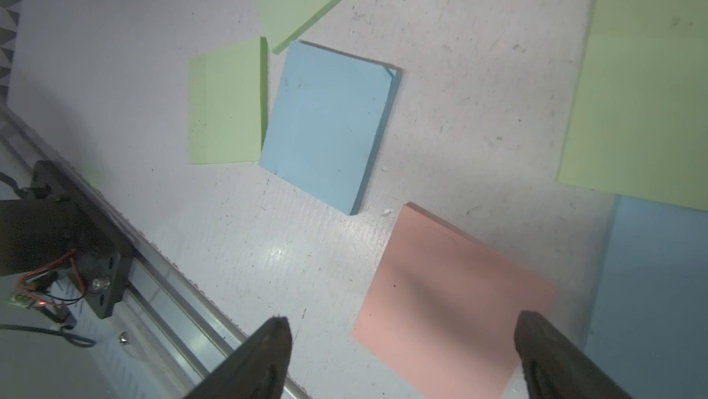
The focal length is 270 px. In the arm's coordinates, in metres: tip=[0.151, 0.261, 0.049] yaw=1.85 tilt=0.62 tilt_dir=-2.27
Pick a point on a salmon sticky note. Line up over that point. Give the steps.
Salmon sticky note: at (449, 294)
Where the gripper would land: (420, 282)
Error right in the image ≈ 0.014 m
Error up in the image ≈ -0.003 m
Image right, in the arm's axes = (cos(yaw), sin(yaw)) = (cos(1.85), sin(1.85)) = (-0.276, 0.961)
Image up, in the arm's axes = (-sin(yaw), cos(yaw)) = (-0.961, -0.276)
Move = error right × image right + error up × image up = 0.014 × (-0.276, 0.961) + (-0.003) × (-0.961, -0.276) = (-0.001, 0.014) m
Goal = tip + move = (0.151, 0.261) + (-0.001, 0.014) = (0.150, 0.275) m
Length of the move = √((-0.001)² + 0.014²) = 0.014 m
Lined up to begin with (within 0.02 m)? 0.014 < 0.02, so yes
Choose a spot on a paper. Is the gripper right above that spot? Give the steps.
Paper: at (657, 123)
Where the gripper would land: (420, 282)
Error right in the image ≈ 0.090 m
Error up in the image ≈ 0.068 m
Image right, in the arm's axes = (cos(yaw), sin(yaw)) = (cos(1.85), sin(1.85)) = (-0.276, 0.961)
Image up, in the arm's axes = (-sin(yaw), cos(yaw)) = (-0.961, -0.276)
Move = error right × image right + error up × image up = 0.090 × (-0.276, 0.961) + 0.068 × (-0.961, -0.276) = (-0.090, 0.068) m
Goal = tip + move = (0.151, 0.261) + (-0.090, 0.068) = (0.061, 0.329) m
Length of the move = √((-0.090)² + 0.068²) = 0.113 m
Lined up (within 0.02 m)? 0.113 ≥ 0.02, so no
